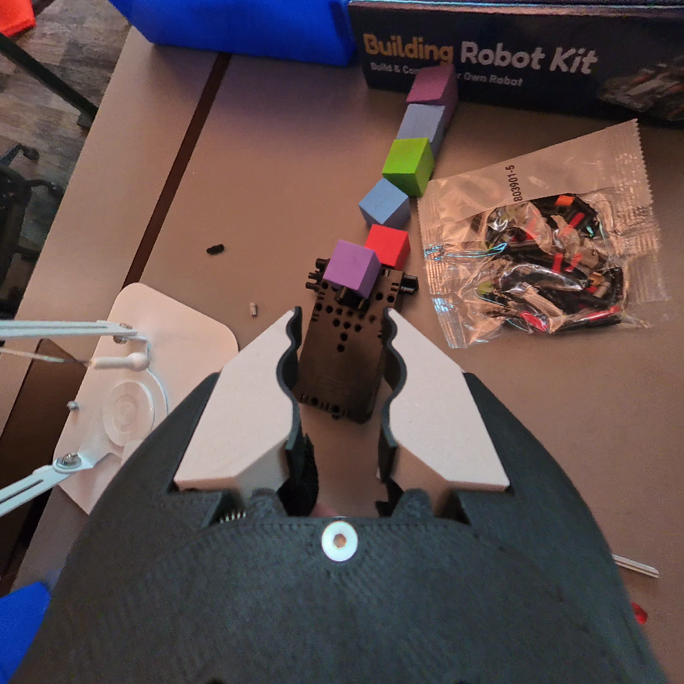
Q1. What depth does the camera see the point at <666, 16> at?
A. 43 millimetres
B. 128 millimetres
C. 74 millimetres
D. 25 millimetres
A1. B.

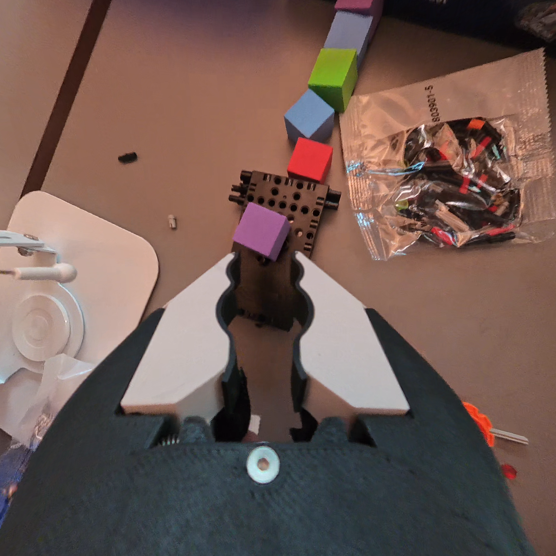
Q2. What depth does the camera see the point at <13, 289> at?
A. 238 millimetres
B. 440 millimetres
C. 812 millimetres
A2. A.

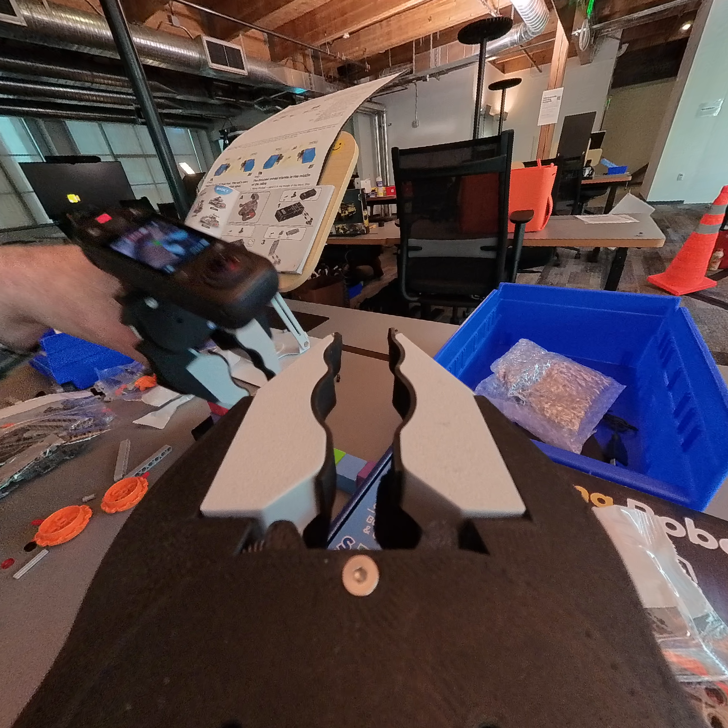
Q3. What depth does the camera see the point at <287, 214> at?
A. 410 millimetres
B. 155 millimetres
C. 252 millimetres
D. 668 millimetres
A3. A.

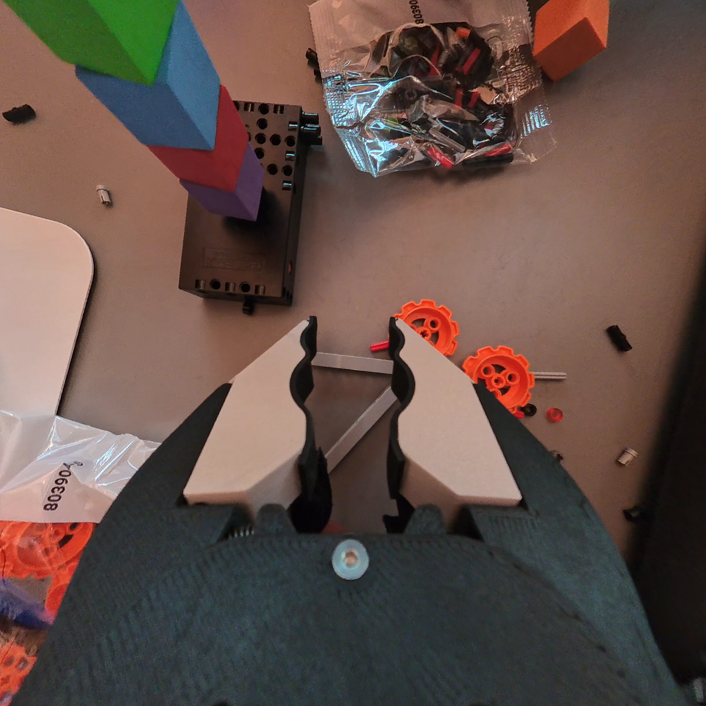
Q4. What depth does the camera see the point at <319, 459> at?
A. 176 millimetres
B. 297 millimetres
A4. A.

